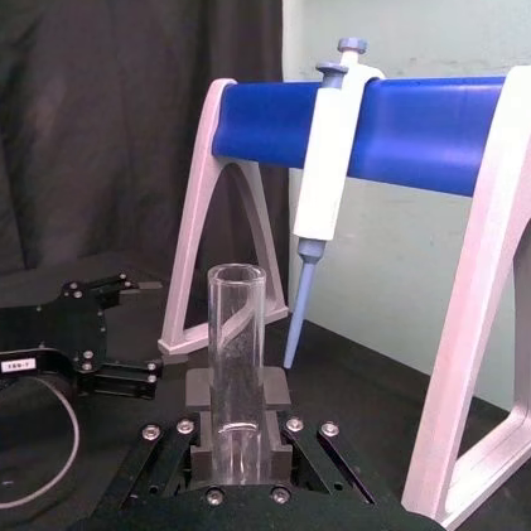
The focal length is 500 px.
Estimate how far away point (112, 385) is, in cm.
33.3
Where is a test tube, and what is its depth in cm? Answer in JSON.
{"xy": [241, 462], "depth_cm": 14.4}
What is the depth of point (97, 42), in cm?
72.9
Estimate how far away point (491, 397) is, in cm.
74.7
